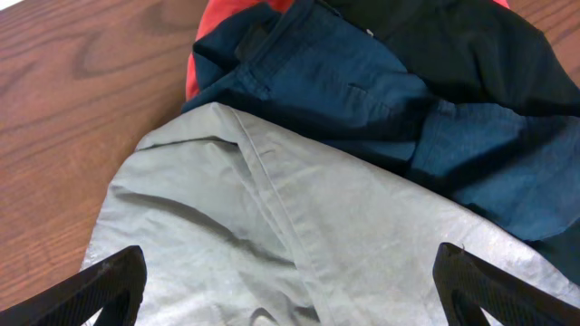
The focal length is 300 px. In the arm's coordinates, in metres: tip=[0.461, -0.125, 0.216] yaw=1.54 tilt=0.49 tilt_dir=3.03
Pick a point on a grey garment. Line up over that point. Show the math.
Grey garment: at (288, 236)
Going straight down, the gripper lands at: (280, 218)
Gap right in the image ≈ 0.006 m
Gap up in the image ≈ -0.014 m
Image right, in the arm's axes = (cos(yaw), sin(yaw)) = (cos(1.54), sin(1.54)) = (0.031, 1.000)
Image up, in the arm's axes = (-sin(yaw), cos(yaw)) = (-1.000, 0.031)
Move = gap right * image right + gap up * image up = 0.006 * (0.031, 1.000) + (-0.014) * (-1.000, 0.031) = (0.014, 0.006) m
Target = tip + move = (0.461, -0.125) + (0.014, 0.006) = (0.475, -0.119) m
Length of the move = sqrt(0.014^2 + 0.006^2) = 0.015 m
Lined up before moving (within 0.02 m)? 0.015 < 0.02, so yes
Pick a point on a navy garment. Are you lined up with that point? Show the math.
Navy garment: at (293, 67)
Going straight down, the gripper lands at: (280, 218)
Gap right in the image ≈ 0.011 m
Gap up in the image ≈ 0.130 m
Image right, in the arm's axes = (cos(yaw), sin(yaw)) = (cos(1.54), sin(1.54)) = (0.031, 1.000)
Image up, in the arm's axes = (-sin(yaw), cos(yaw)) = (-1.000, 0.031)
Move = gap right * image right + gap up * image up = 0.011 * (0.031, 1.000) + 0.130 * (-1.000, 0.031) = (-0.130, 0.015) m
Target = tip + move = (0.461, -0.125) + (-0.130, 0.015) = (0.331, -0.110) m
Length of the move = sqrt((-0.130)^2 + 0.015^2) = 0.131 m
Lined up (within 0.02 m)? 0.131 >= 0.02, so no
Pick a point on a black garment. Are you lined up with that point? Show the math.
Black garment: at (480, 55)
Going straight down, the gripper lands at: (280, 218)
Gap right in the image ≈ 0.218 m
Gap up in the image ≈ 0.166 m
Image right, in the arm's axes = (cos(yaw), sin(yaw)) = (cos(1.54), sin(1.54)) = (0.031, 1.000)
Image up, in the arm's axes = (-sin(yaw), cos(yaw)) = (-1.000, 0.031)
Move = gap right * image right + gap up * image up = 0.218 * (0.031, 1.000) + 0.166 * (-1.000, 0.031) = (-0.159, 0.223) m
Target = tip + move = (0.461, -0.125) + (-0.159, 0.223) = (0.302, 0.098) m
Length of the move = sqrt((-0.159)^2 + 0.223^2) = 0.274 m
Lined up (within 0.02 m)? 0.274 >= 0.02, so no
